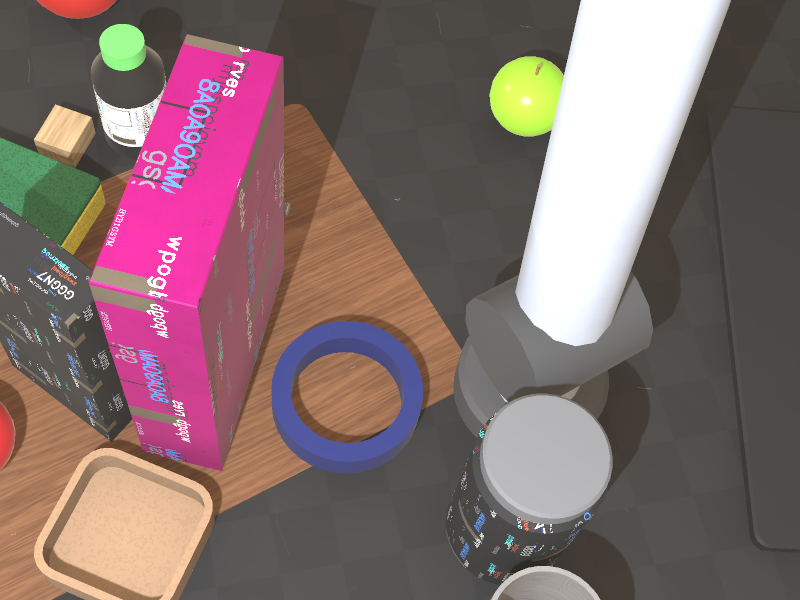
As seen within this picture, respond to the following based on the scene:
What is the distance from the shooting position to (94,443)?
0.778 m

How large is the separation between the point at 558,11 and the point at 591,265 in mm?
430

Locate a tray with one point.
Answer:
(125, 530)

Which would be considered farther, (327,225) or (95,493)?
(327,225)

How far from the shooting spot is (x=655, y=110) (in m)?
0.510

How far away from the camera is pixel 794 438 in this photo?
0.811 meters

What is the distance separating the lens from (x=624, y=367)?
0.837 m

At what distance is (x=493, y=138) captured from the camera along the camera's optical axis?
3.008ft

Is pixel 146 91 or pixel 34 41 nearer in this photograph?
pixel 146 91

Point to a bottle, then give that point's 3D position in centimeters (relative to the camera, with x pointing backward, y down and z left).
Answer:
(127,87), at (-81.1, -14.7, 18.8)

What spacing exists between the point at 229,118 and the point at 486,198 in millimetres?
322

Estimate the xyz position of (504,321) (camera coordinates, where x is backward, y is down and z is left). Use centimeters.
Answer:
(-68.3, 1.3, -6.1)

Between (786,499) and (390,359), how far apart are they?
0.928 feet

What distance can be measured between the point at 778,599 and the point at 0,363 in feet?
1.781

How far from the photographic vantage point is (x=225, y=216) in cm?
58.3

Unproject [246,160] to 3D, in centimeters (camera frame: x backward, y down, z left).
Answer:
(-59.9, -7.1, 7.8)

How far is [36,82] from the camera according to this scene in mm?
903

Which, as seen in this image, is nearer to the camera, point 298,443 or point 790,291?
point 298,443

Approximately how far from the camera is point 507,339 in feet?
2.268
